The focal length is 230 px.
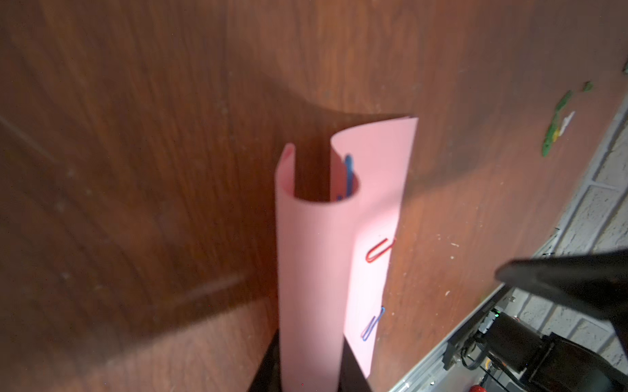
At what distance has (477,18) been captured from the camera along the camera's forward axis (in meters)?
0.115

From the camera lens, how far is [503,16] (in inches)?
4.95

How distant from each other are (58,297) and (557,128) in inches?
14.75

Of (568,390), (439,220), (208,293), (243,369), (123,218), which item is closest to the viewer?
(123,218)

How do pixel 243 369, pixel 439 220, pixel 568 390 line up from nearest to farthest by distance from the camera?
pixel 243 369, pixel 439 220, pixel 568 390

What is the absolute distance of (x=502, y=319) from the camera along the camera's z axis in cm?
34.8

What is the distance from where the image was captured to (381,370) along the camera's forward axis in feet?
0.718

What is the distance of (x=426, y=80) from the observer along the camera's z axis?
0.363 ft

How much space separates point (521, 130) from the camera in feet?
0.632

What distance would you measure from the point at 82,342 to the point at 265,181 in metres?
0.073

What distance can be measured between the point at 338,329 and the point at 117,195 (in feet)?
0.219

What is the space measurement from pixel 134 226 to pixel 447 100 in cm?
14.7

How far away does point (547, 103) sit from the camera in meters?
0.201

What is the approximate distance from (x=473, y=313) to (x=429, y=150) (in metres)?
0.334

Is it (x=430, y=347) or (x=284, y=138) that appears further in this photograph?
(x=430, y=347)

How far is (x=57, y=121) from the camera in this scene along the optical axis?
0.051 metres

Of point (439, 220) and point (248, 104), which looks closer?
point (248, 104)

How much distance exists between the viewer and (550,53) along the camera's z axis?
0.170 meters

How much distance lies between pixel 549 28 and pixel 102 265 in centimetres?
26.3

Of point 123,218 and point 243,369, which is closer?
point 123,218

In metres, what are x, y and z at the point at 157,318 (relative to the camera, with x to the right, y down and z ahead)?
(-0.055, 0.040, 0.078)

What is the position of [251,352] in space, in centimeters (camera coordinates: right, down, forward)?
(-3.1, 7.3, 11.0)

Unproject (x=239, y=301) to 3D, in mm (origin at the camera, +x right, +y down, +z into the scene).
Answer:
(-32, 42, 95)
